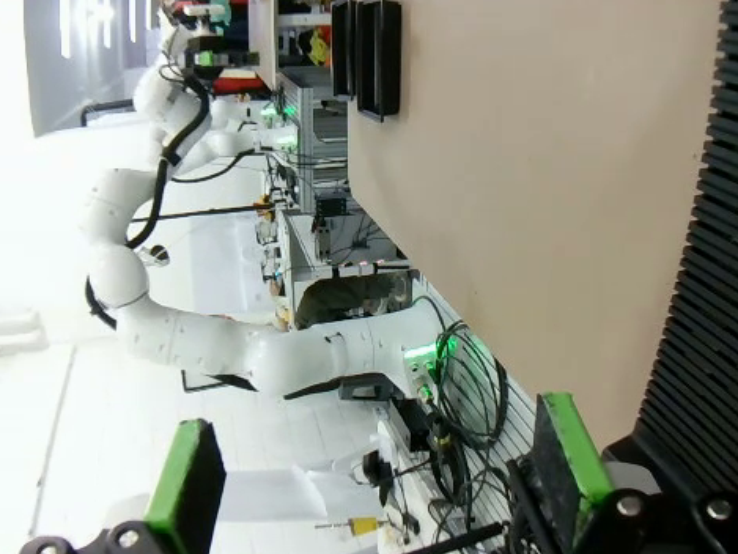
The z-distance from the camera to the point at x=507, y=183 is 21.0 inches.
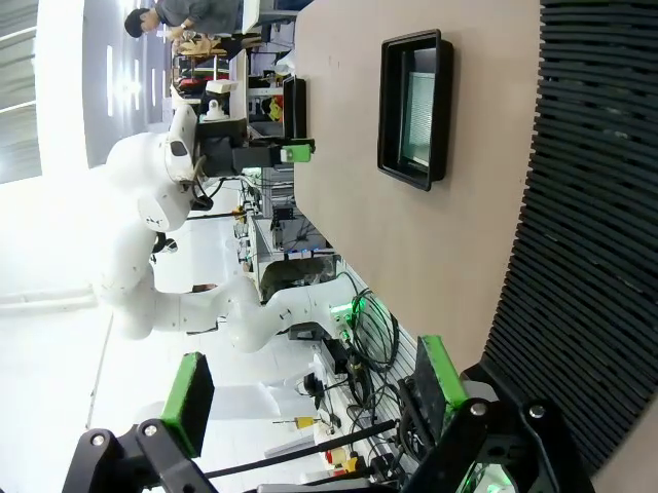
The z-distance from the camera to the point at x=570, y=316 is 10.0 inches.
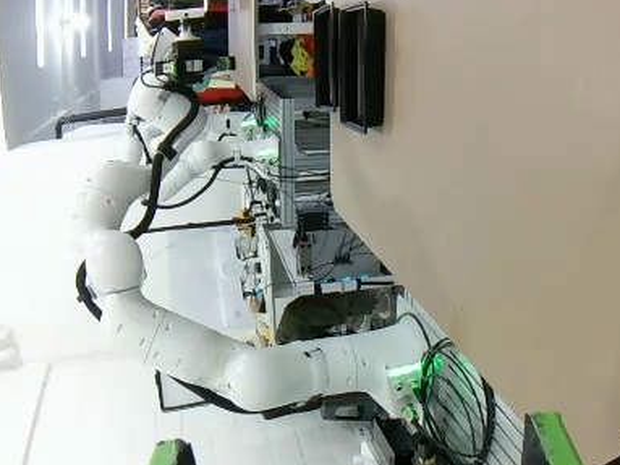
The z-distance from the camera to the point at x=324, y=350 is 42.6 inches.
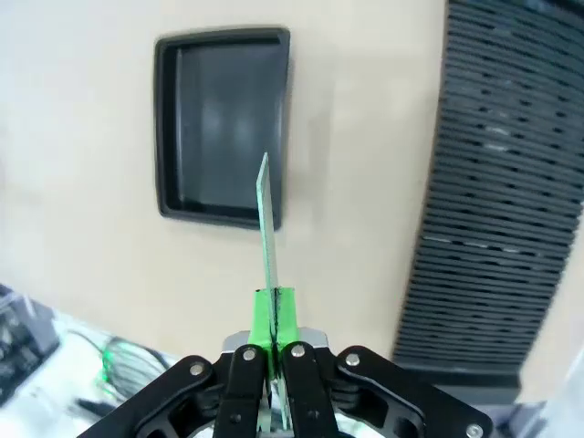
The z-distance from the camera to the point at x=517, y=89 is 9.0 inches.
